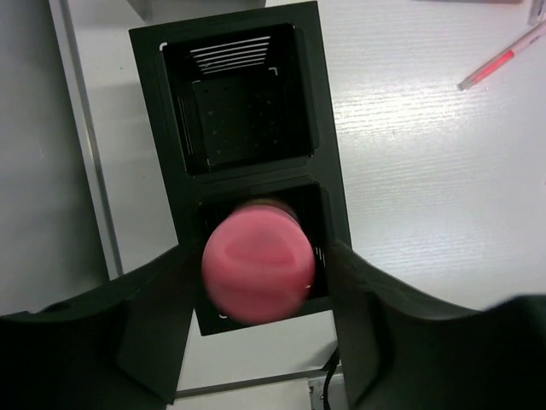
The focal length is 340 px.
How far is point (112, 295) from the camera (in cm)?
8.4
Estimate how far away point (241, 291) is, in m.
0.125
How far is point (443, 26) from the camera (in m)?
0.319
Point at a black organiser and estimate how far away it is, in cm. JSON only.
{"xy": [325, 162], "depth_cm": 20.0}
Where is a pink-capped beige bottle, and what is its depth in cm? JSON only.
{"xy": [258, 265], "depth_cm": 12.4}
